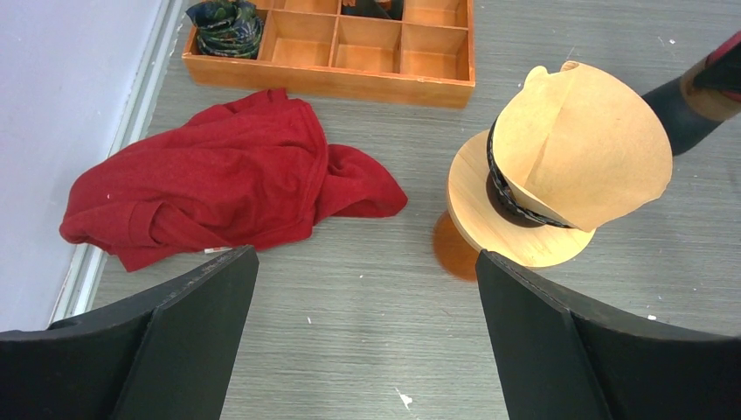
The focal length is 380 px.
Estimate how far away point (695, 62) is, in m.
0.54
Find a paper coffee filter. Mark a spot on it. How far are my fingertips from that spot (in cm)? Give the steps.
Where the fingertips would meet: pixel (364, 258), depth ≈ 14.9 cm
Paper coffee filter: pixel (582, 150), depth ≈ 26.2 cm
Ahead = object depth - fingertip depth = 26.2 - 14.9 = 11.3 cm
Right of the fingertips ≈ 15.0 cm
Down from the fingertips ≈ -6.1 cm
Total distance = √(ahead² + right² + down²) = √(11.3² + 15.0² + (-6.1)²) = 19.7 cm
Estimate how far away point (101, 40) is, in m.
0.45
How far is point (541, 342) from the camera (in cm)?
9.4
